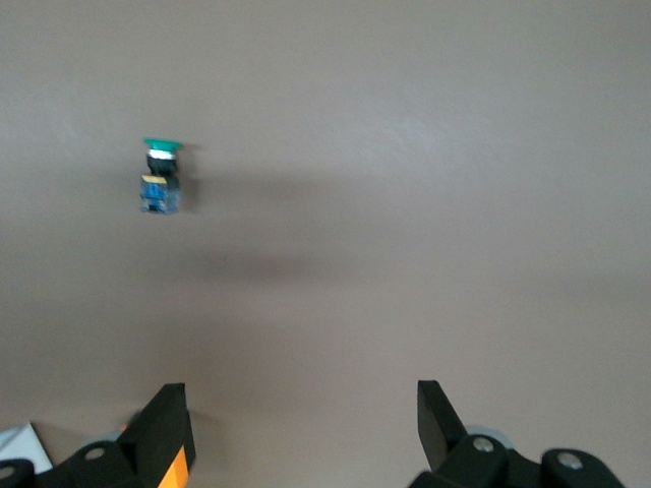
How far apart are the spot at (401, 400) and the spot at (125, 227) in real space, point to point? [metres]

~0.403 metres

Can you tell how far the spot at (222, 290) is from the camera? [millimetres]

~478 millimetres

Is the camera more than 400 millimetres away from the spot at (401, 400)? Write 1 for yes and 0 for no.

1

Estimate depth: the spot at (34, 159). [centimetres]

~44.8 centimetres

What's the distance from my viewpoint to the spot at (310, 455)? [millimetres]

~526 millimetres

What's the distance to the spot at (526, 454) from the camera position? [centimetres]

~52.1 centimetres

